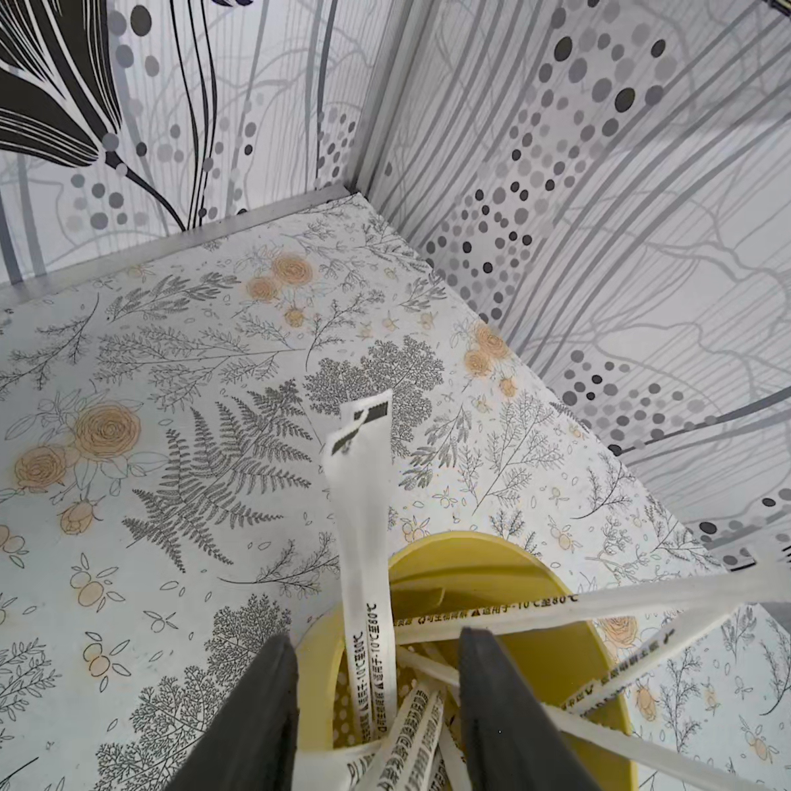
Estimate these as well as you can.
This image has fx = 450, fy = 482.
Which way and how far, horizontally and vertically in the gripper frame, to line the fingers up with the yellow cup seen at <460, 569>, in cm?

right: 3.8 cm / down: 6.3 cm

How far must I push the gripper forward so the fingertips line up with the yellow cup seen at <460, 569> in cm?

8.0 cm

